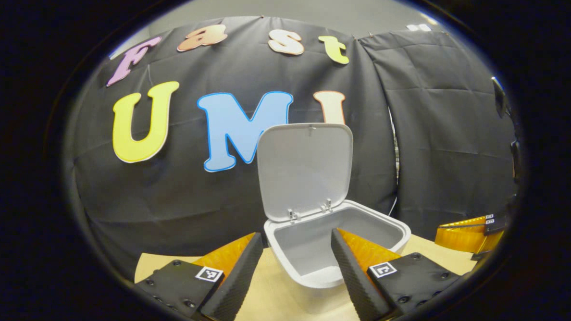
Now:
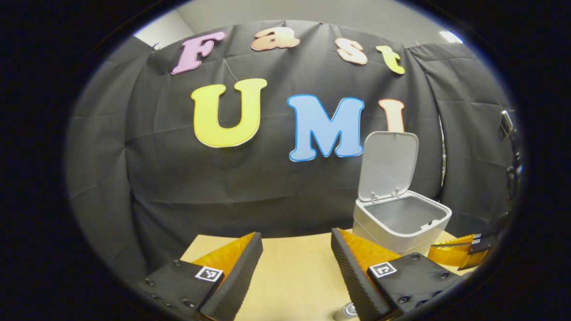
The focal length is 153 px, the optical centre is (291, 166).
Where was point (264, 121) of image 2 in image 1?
[175, 128]
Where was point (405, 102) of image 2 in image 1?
[347, 93]
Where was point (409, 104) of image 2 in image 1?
[352, 96]
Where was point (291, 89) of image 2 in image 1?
[206, 89]
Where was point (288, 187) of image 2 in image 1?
[209, 201]
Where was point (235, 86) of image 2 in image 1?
[149, 92]
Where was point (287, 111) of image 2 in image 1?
[199, 114]
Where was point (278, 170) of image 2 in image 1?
[197, 182]
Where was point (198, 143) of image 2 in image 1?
[117, 159]
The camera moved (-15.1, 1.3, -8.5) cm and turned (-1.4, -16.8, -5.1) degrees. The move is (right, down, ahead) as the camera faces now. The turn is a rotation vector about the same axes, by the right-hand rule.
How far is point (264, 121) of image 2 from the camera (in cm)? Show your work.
Match in image 1: (175, 128)
Lens distortion: too large to triangulate
Depth ≈ 60.8 cm
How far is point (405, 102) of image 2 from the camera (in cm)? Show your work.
Match in image 1: (347, 93)
Lens distortion: too large to triangulate
Depth ≈ 67.0 cm
